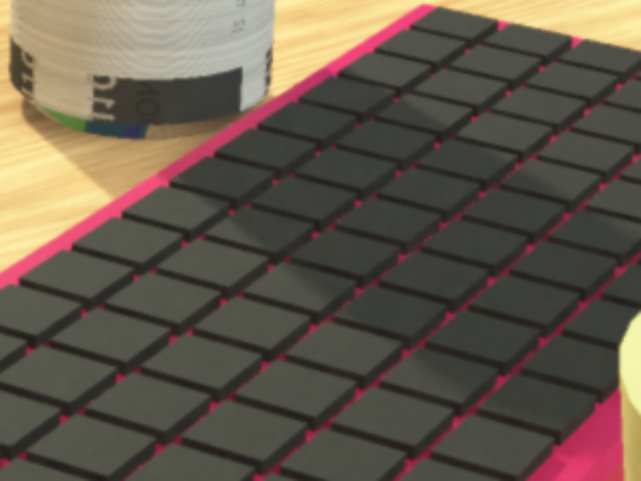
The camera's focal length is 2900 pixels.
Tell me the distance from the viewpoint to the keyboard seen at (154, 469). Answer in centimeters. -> 48.1 cm
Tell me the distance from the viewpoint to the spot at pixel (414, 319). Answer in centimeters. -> 53.9 cm
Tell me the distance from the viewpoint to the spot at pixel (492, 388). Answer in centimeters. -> 52.2 cm
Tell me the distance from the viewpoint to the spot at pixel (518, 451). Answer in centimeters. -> 49.4 cm
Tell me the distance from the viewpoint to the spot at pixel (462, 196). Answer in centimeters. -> 59.4 cm
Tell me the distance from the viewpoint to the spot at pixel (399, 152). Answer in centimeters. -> 61.3 cm
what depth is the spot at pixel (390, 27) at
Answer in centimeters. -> 69.3 cm
